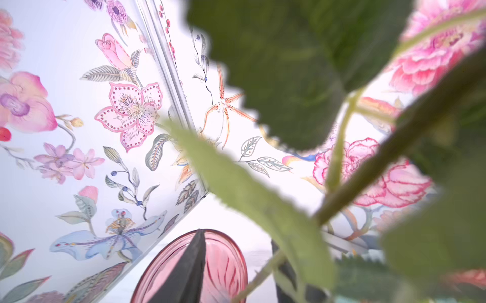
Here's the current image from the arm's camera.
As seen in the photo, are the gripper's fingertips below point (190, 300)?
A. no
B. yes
A
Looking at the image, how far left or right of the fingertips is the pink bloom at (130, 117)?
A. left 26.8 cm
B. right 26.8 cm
A
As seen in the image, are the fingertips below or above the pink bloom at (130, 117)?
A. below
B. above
A
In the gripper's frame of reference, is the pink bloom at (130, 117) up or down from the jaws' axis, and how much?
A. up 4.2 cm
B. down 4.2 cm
B
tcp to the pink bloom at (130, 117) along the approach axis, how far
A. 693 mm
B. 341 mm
B
